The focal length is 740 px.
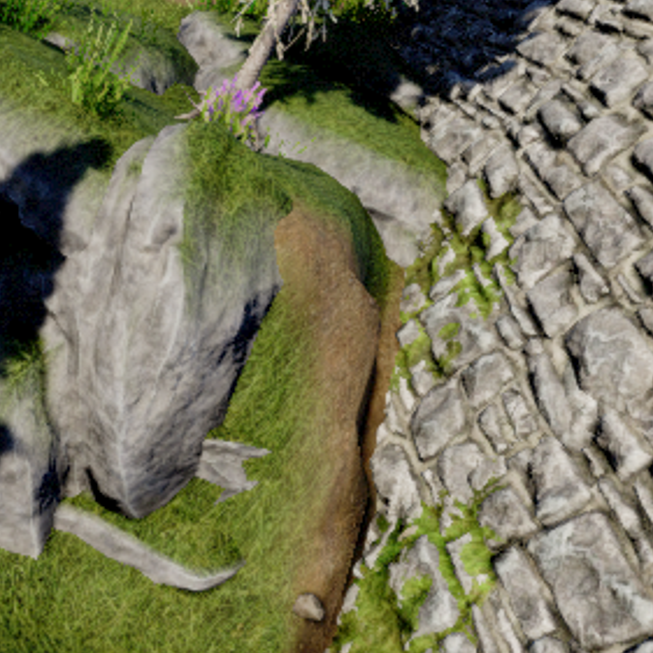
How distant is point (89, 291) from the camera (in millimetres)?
5676

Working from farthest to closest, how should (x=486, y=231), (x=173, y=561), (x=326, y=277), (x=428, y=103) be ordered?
(x=428, y=103) > (x=486, y=231) > (x=326, y=277) > (x=173, y=561)

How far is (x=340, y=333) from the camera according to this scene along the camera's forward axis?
21.7ft

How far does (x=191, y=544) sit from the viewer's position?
245 inches

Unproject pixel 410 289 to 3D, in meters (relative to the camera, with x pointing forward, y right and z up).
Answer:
(8.56, 0.88, 0.45)

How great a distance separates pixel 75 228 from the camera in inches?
230

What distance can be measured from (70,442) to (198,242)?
191 centimetres

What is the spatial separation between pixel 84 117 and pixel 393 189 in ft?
13.2

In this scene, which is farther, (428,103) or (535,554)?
(428,103)

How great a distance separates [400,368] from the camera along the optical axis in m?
8.00

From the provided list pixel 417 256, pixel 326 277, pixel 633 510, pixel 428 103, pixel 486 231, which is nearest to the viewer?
pixel 633 510

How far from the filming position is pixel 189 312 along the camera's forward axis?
5.37 meters

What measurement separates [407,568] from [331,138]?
17.0ft

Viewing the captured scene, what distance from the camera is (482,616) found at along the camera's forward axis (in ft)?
19.1

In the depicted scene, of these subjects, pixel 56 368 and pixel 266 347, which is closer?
pixel 56 368

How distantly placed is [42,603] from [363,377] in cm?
322

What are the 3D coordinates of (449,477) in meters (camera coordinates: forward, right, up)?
(6.74, 1.00, -1.27)

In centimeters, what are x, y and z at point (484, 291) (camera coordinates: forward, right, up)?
(764, 150, 38)

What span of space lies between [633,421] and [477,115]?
534 cm

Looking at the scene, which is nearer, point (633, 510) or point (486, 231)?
point (633, 510)

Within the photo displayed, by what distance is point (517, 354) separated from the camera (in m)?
6.90

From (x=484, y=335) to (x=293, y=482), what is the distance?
2258 millimetres

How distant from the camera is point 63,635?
578 cm
